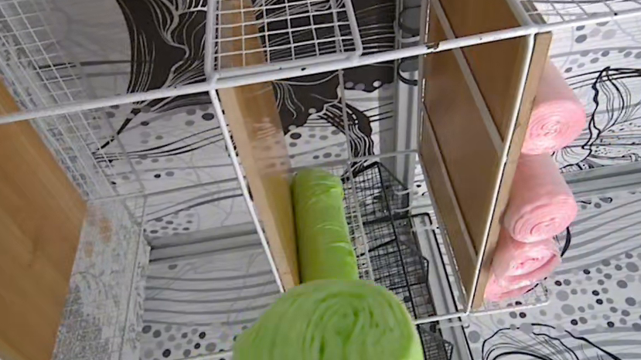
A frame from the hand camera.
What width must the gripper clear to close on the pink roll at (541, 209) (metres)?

0.047 metres.

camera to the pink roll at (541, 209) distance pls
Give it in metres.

0.364 metres.

